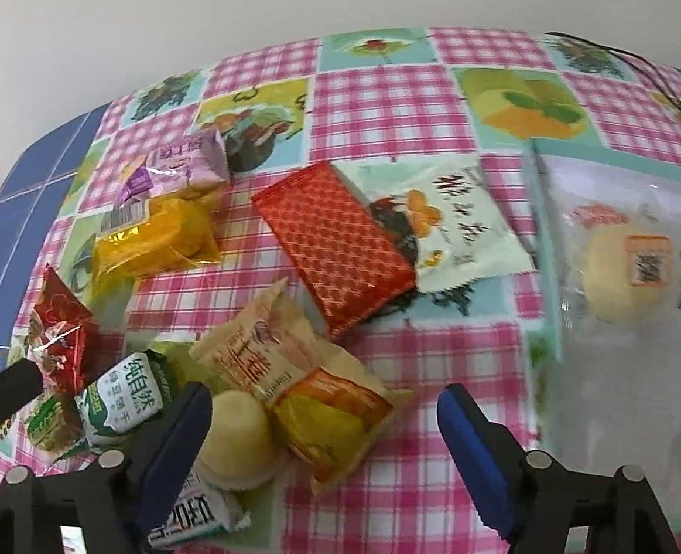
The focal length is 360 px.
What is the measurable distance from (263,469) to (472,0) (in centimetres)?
45.9

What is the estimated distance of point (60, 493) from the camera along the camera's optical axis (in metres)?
0.051

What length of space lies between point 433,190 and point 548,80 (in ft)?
0.666

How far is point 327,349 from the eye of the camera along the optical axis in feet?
0.547

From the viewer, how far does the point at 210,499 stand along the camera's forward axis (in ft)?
0.439

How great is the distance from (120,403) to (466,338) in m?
0.189

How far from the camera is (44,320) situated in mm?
177

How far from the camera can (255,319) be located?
164mm

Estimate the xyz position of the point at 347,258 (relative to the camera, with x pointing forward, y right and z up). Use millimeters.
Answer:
(198, 4, 10)

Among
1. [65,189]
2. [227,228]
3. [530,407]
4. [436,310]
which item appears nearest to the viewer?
[530,407]

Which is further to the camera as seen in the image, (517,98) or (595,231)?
(517,98)

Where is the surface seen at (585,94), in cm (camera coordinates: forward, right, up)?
(24.5, 22.9, 17.0)

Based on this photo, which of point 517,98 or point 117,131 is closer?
point 517,98

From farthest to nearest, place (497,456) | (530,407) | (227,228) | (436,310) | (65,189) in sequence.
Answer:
1. (65,189)
2. (227,228)
3. (436,310)
4. (530,407)
5. (497,456)

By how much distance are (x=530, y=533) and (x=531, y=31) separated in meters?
0.461

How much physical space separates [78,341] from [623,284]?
29.4cm

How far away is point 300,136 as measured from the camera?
0.266 metres

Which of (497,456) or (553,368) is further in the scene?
(553,368)

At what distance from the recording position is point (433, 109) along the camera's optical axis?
255 millimetres

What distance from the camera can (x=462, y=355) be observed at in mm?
173

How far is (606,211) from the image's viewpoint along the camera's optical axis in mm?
141

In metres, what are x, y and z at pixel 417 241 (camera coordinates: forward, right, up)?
(0.211, 0.046, 0.021)

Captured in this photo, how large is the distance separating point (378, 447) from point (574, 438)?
10.1 centimetres
